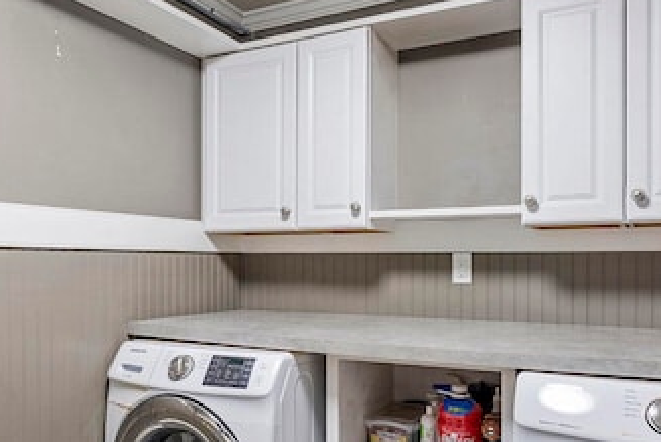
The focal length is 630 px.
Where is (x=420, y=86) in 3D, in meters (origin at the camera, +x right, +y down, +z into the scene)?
(0.36, -0.54, 2.68)

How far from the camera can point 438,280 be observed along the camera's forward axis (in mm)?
2562

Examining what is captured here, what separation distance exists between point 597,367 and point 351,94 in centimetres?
133

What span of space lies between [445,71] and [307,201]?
0.77 meters

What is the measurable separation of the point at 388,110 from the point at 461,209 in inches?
22.4

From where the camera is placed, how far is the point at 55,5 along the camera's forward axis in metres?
2.08

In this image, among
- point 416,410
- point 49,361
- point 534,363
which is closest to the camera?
point 534,363

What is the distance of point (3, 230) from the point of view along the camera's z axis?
182cm

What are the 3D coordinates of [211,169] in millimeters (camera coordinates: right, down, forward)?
(-511, -214, 2671)

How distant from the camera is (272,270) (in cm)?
291

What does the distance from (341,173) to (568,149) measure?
0.79 m

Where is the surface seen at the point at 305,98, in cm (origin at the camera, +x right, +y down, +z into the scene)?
(-11, -47, 249)

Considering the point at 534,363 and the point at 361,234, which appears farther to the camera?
the point at 361,234

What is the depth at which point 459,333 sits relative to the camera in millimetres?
2075

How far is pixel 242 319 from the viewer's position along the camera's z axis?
2465 mm

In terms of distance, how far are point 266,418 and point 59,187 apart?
102cm

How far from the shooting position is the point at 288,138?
252 cm

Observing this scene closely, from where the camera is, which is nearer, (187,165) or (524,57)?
(524,57)

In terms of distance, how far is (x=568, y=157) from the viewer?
6.82 ft

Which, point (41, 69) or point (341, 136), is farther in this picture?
point (341, 136)

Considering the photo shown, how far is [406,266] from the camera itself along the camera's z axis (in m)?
2.63

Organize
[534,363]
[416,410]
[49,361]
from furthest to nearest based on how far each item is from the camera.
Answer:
[416,410], [49,361], [534,363]

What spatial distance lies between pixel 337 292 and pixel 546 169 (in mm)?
1045
